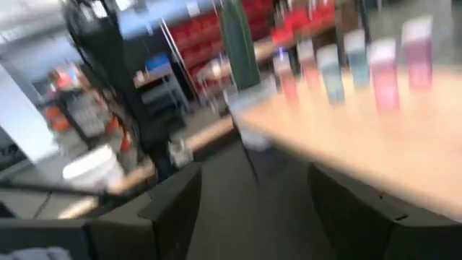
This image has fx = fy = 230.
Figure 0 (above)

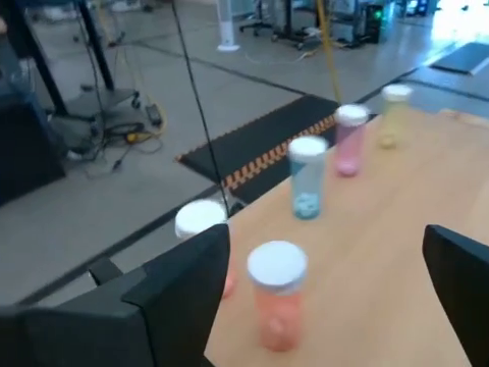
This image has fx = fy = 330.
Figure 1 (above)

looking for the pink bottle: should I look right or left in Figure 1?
right
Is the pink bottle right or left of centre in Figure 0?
right
